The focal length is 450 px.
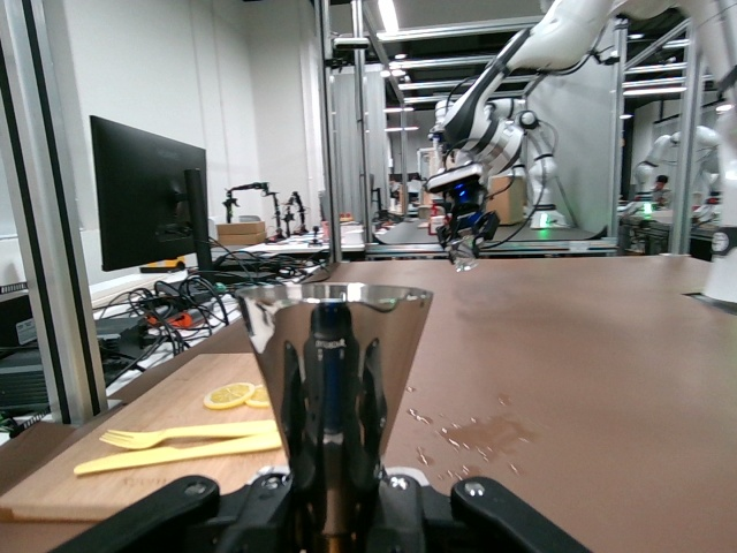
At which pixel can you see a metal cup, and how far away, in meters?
[333,380], 0.084 meters

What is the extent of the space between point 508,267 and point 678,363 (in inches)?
32.72

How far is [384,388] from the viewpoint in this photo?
9.0 centimetres

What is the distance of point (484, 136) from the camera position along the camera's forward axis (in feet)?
2.817

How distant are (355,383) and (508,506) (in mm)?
55

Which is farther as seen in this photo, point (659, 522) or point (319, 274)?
point (319, 274)

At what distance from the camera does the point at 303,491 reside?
9.3 centimetres

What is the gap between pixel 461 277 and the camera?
1.279m

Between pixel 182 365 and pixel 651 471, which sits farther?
pixel 182 365

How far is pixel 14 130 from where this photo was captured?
0.422 meters

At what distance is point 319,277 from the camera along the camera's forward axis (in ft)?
4.624

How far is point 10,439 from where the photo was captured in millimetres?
440

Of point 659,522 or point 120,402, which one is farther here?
point 120,402

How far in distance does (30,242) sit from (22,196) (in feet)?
0.149

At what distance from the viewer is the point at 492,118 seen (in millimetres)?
872

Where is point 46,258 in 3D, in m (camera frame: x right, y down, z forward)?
(-0.328, -0.023, 0.444)

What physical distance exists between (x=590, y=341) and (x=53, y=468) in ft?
2.246

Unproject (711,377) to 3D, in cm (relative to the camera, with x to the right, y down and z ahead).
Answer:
(41.1, 11.6, 53.6)
